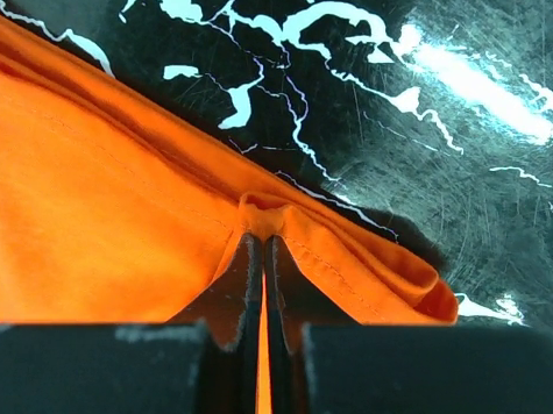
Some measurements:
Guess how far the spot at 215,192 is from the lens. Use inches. Approx. 6in
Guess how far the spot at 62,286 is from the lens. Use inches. Approx. 7in
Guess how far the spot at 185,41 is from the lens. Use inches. Approx. 5in
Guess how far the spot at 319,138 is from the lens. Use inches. Approx. 6in
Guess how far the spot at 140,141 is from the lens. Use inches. Approx. 6in
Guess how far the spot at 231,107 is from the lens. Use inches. Approx. 5in
